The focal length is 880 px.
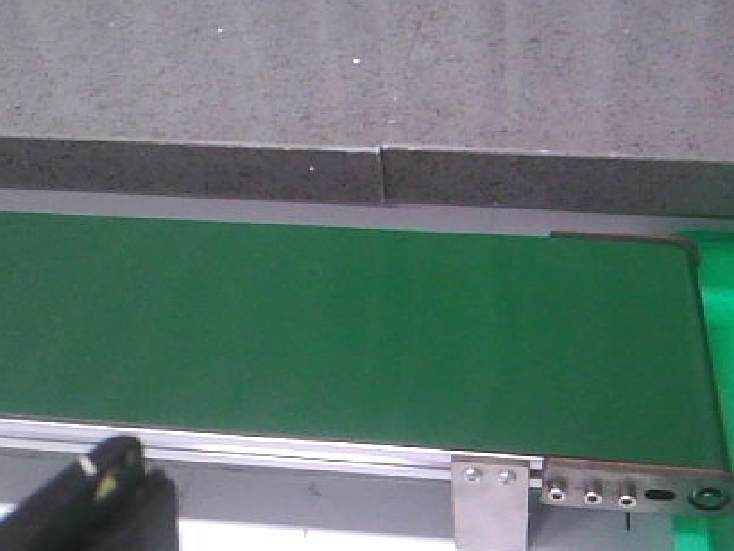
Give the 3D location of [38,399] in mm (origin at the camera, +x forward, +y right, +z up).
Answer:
(421, -150, -57)

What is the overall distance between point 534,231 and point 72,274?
0.269m

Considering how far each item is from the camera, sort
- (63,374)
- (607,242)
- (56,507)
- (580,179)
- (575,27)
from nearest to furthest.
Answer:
(56,507) → (63,374) → (607,242) → (580,179) → (575,27)

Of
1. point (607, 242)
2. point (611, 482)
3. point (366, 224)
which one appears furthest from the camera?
point (366, 224)

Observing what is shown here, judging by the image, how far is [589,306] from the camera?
1.432 feet

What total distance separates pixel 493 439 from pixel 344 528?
101 millimetres

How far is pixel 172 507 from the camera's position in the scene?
0.124 metres

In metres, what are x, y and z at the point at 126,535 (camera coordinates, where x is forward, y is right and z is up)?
(0.105, -0.027, -0.030)

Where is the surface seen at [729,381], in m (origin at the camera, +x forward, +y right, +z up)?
(0.484, 0.203, -0.060)

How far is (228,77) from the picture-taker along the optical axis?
1.997 ft

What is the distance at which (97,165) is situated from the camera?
568 mm

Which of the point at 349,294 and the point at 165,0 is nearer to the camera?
the point at 349,294

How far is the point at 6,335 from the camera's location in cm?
45.6

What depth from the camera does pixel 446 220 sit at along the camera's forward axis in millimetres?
550

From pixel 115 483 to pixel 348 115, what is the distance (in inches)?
18.66

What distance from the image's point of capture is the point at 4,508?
467mm

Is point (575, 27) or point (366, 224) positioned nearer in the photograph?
point (366, 224)

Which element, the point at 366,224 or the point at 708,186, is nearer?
the point at 708,186

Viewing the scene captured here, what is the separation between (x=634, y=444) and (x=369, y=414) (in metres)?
0.116

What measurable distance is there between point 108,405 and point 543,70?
35.4 centimetres

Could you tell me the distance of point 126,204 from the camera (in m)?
0.582

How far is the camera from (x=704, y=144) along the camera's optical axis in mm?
502

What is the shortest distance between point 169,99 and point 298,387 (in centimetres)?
26.4
